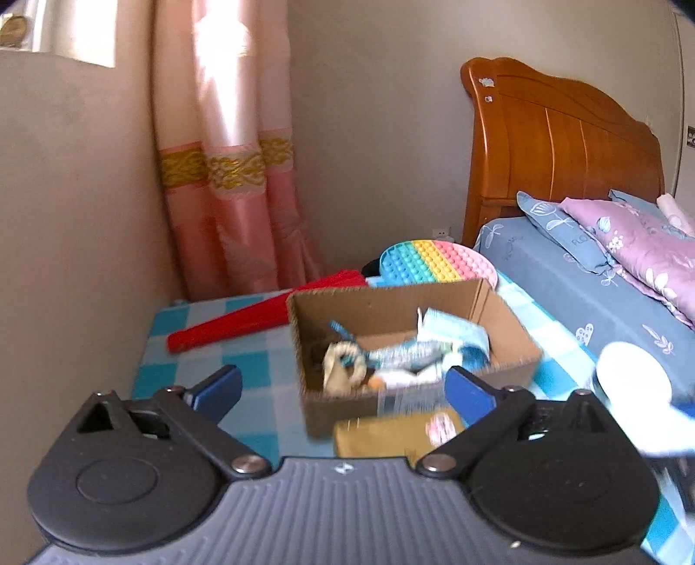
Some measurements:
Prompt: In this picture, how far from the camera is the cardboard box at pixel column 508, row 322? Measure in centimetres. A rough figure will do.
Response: It's about 31 cm away.

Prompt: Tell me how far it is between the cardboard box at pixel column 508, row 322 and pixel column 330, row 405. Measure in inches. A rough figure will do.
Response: Close to 8 in.

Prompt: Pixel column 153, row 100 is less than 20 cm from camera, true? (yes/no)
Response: no

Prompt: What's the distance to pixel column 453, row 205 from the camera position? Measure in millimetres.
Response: I'd estimate 1199 mm.

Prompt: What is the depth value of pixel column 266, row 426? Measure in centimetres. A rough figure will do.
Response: Around 27 cm.

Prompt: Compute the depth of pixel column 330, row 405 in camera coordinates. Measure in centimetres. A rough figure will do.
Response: The camera is 23 cm from pixel column 330, row 405.

